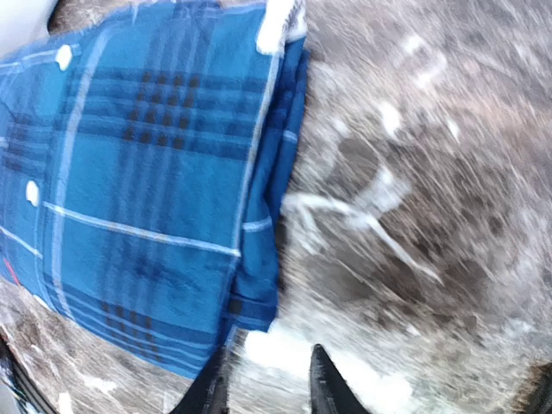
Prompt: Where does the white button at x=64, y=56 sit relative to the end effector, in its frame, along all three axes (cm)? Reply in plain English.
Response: 13.1cm left, 11.4cm up and 10.5cm forward to get there.

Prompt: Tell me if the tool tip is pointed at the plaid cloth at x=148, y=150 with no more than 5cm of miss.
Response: No.

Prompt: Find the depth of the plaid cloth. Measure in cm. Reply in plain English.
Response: The plaid cloth sits about 13.1cm away.

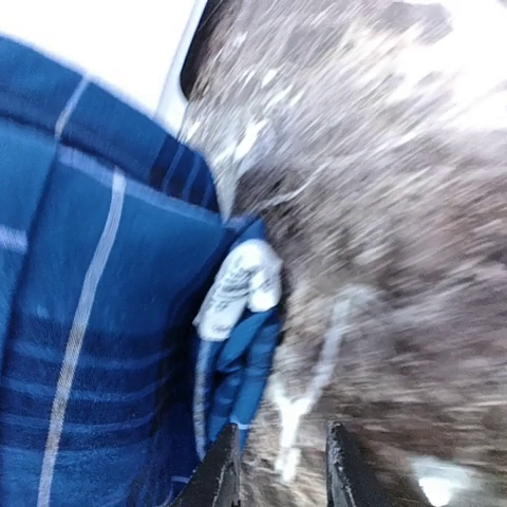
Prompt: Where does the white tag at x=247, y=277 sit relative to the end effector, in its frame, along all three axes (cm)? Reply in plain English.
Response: 1.1cm left, 3.3cm up and 3.5cm forward to get there.

